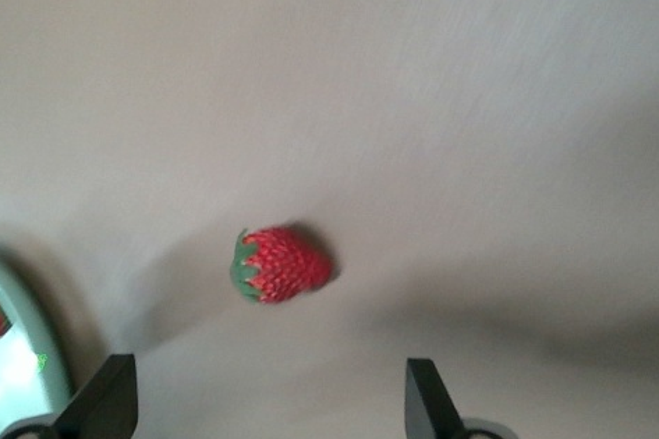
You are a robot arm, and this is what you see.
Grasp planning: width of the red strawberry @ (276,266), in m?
0.041 metres
